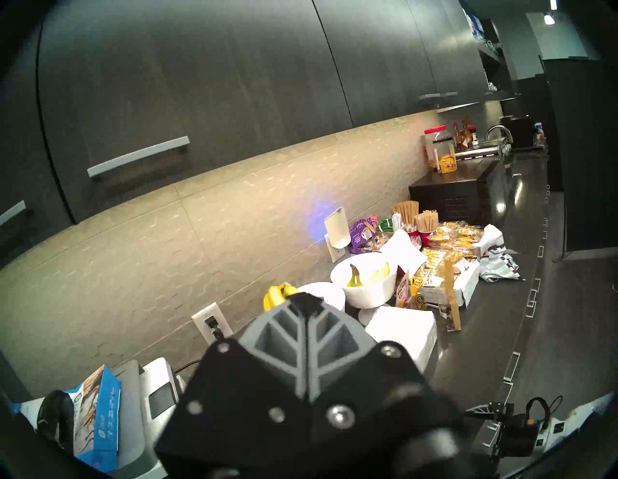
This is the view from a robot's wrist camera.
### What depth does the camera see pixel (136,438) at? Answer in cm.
24.1 centimetres

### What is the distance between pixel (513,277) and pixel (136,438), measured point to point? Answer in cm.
107.3 centimetres

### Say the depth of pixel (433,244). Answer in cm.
96.1 centimetres

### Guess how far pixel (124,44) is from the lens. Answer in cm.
20.3 centimetres

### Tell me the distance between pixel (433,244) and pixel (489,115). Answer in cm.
255.4 centimetres

